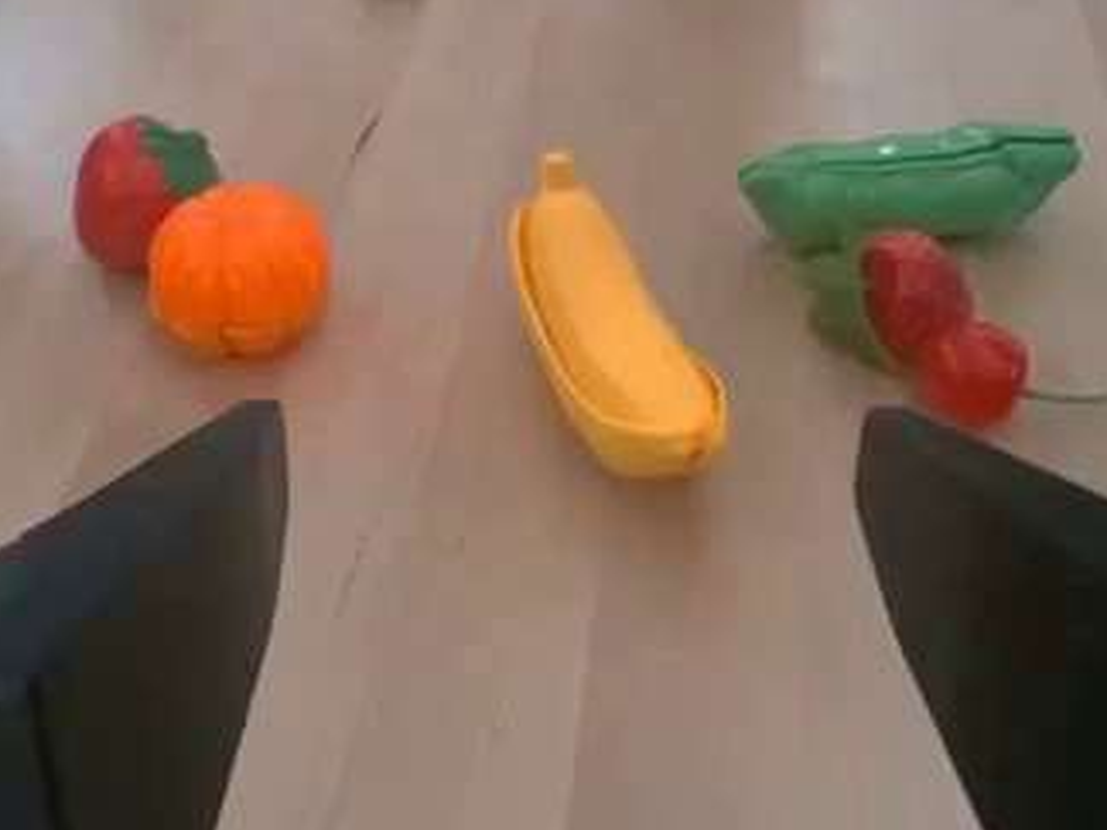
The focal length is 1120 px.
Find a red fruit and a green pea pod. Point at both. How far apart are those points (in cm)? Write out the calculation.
Red fruit: pixel (148, 165), depth ≈ 33.1 cm
Green pea pod: pixel (954, 182), depth ≈ 30.6 cm
Gap across the image ≈ 22.9 cm
Depth gap = 33.1 - 30.6 = 2.5 cm
Total distance = √(gap across the image² + depth gap²) = √(22.9² + 2.5²) = 23.0 cm
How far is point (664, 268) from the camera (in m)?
0.331
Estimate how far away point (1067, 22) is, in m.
0.390
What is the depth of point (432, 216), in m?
0.358
